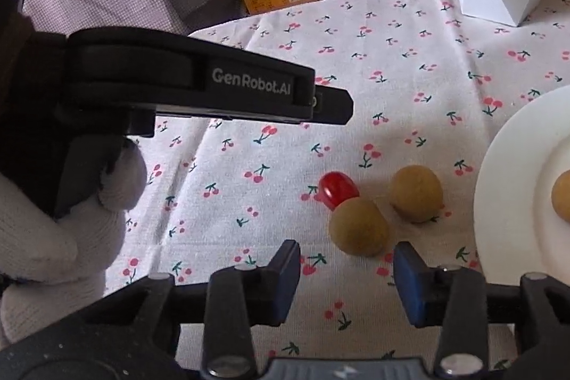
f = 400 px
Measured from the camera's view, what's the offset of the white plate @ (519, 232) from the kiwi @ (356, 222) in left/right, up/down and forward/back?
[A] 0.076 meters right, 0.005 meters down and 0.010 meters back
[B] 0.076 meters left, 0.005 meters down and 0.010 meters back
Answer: [A] 0.076 meters right, 0.005 meters down and 0.010 meters back
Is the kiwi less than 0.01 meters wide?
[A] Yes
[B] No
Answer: [B] No
